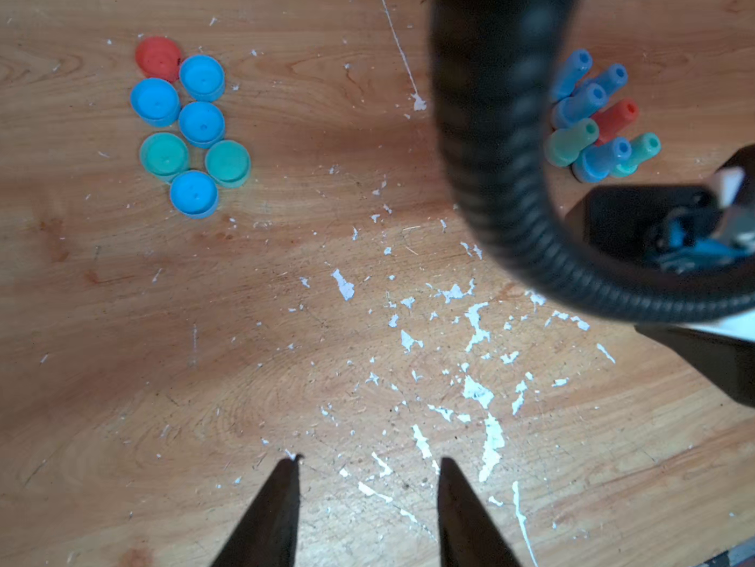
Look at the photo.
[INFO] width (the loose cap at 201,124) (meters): 0.026
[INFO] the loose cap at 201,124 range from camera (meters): 0.225
